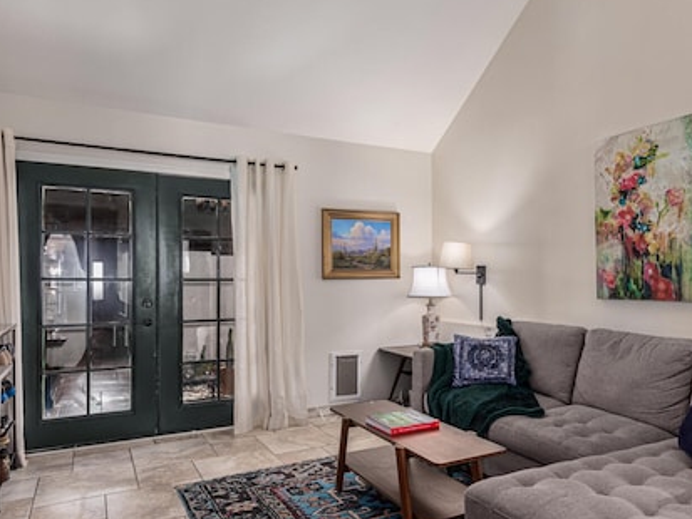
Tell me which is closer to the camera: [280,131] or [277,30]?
[277,30]

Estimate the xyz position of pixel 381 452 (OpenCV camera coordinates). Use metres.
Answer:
(0.21, 1.12, 3.21)

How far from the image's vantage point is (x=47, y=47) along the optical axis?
3622 millimetres

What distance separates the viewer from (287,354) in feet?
14.6

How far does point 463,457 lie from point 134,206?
2.98m

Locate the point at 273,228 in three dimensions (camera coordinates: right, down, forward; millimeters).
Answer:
(-543, -234, 4425)

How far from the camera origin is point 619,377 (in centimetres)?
298

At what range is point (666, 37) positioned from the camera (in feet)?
10.1

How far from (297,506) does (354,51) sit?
3000 millimetres

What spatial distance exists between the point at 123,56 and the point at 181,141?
72 centimetres

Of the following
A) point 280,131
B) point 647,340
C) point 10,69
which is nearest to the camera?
point 647,340

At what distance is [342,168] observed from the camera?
4.85m

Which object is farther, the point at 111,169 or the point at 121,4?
the point at 111,169

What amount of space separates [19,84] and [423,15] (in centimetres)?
267

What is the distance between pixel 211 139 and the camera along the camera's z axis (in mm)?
4407

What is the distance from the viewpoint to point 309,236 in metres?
4.70

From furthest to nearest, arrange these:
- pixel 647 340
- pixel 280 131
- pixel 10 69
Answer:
pixel 280 131 → pixel 10 69 → pixel 647 340

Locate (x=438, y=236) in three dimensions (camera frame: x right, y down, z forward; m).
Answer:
(0.86, -0.20, 5.14)

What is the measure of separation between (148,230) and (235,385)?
131 centimetres

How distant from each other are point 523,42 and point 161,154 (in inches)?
108

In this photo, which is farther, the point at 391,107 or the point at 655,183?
the point at 391,107

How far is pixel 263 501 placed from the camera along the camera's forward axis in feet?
9.80

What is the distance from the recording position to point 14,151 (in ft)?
12.4
